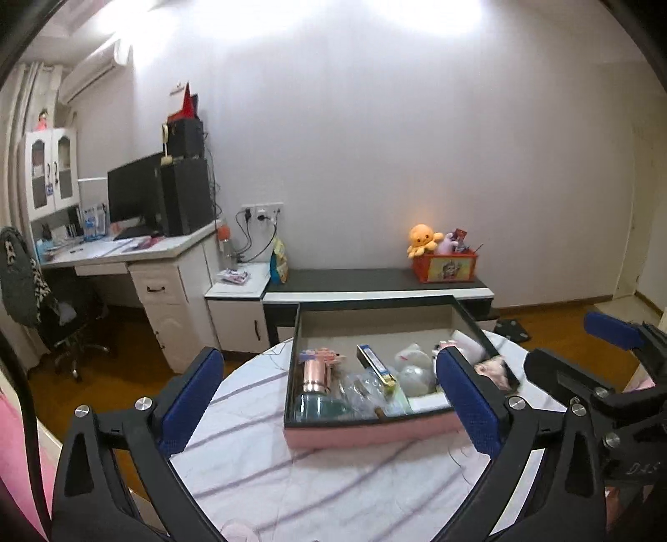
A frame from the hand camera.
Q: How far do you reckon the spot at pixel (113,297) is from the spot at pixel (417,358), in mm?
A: 2430 mm
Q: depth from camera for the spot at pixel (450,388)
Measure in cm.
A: 9.1 cm
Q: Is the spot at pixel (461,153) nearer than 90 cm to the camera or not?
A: no
